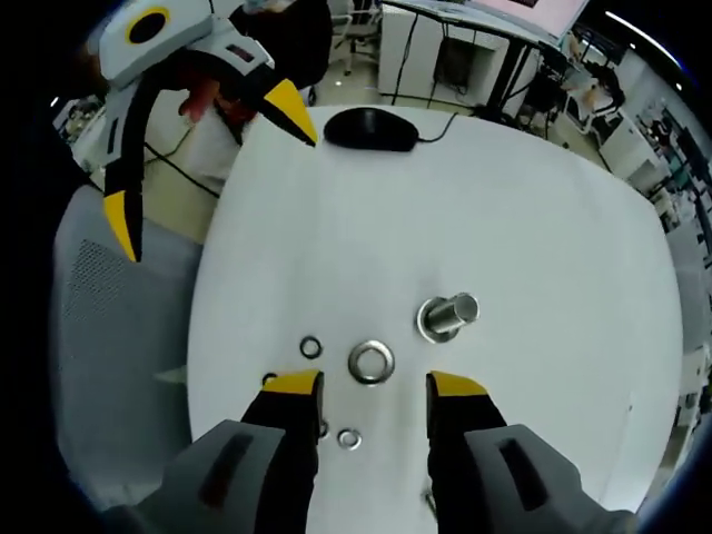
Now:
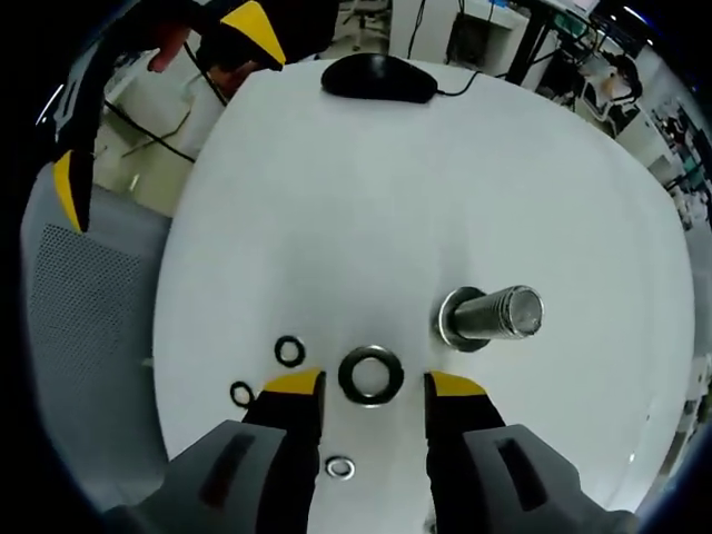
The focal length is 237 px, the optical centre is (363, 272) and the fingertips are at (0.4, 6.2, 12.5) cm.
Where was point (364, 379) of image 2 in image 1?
[366, 366]
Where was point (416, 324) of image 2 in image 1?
[401, 324]
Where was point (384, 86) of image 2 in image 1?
[374, 138]
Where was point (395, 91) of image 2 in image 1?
[383, 142]
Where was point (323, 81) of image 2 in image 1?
[325, 132]
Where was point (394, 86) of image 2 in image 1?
[382, 137]
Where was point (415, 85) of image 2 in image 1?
[399, 135]
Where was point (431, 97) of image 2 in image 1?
[413, 145]
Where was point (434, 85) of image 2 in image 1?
[415, 134]
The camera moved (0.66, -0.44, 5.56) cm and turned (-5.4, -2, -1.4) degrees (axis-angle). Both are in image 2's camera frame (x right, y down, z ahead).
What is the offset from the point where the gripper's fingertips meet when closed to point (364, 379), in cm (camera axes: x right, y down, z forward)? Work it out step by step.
Match in image 1: (366, 366)
Lens distortion: small
With the camera's turn undone = (366, 366) rotated by (5.4, 2, 1.4) degrees = (372, 341)
Shift in y = 341 - 379 = -38 px
Pixels from centre = 341 - 272 = 69 px
Depth = (focal length · move down - pixels from centre · move ahead) / shift = (237 · (-0.44) - 69 · 5.56) / (-38) = (-104.28 - 383.64) / (-38) = -487.92 / (-38) = 12.8 cm
Right of the camera ≈ 0.0 cm
Down from the camera ≈ 6.3 cm
From the fingertips = (right, down, depth) - fingertips = (0.0, 6.3, 12.8) - (0.4, 6.2, 12.5) = (-0.4, 0.1, 0.3) cm
Is that point where the fingertips would close? yes
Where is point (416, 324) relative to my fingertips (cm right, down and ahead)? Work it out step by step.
Match in image 1: (401, 324)
Lens distortion: small
With the camera's turn undone = (401, 324) rotated by (5.4, 2, 1.4) degrees = (408, 302)
Shift in y = 302 - 324 = -22 px
Pixels from centre = 302 - 272 = 30 px
Depth = (focal length · move down - pixels from centre · move ahead) / shift = (237 · (-0.44) - 30 · 5.56) / (-22) = (-104.28 - 166.8) / (-22) = -271.08 / (-22) = 12.3 cm
Right of the camera = (x - centre x) · depth / focal length = (416 - 363) · 12.3 / 237 = 2.8 cm
Down from the camera = (y - centre y) · depth / focal length = (324 - 272) · 12.3 / 237 = 2.7 cm
From the fingertips = (right, down, depth) - fingertips = (2.8, 2.7, 12.3) - (0.4, 6.2, 12.5) = (2.4, -3.5, -0.2) cm
Is that point where the fingertips would close? no
